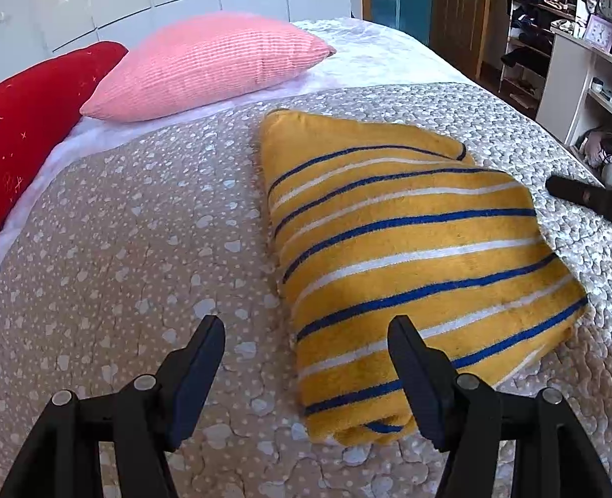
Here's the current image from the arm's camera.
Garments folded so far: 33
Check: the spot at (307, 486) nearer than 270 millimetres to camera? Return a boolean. true
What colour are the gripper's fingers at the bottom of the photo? Black
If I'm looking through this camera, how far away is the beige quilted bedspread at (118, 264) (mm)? 259
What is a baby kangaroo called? A joey
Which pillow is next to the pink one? The red pillow
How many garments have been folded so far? 33 garments
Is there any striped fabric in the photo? Yes, there is.
